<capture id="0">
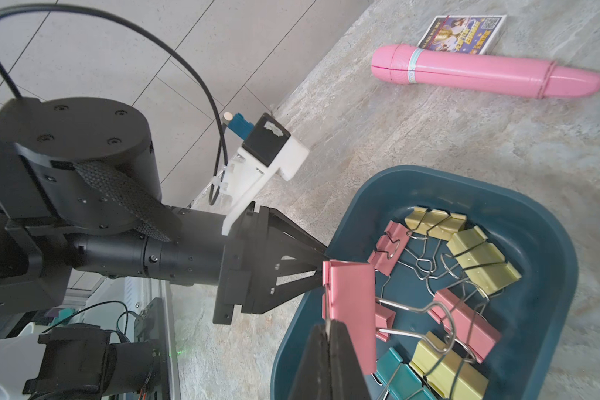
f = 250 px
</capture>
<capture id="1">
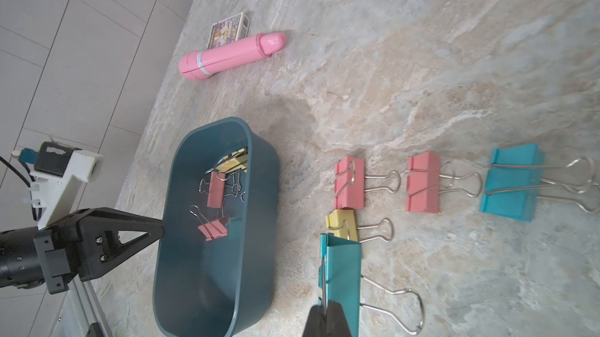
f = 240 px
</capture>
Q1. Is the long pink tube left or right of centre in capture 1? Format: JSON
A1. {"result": "left"}

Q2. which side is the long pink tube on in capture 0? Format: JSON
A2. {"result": "right"}

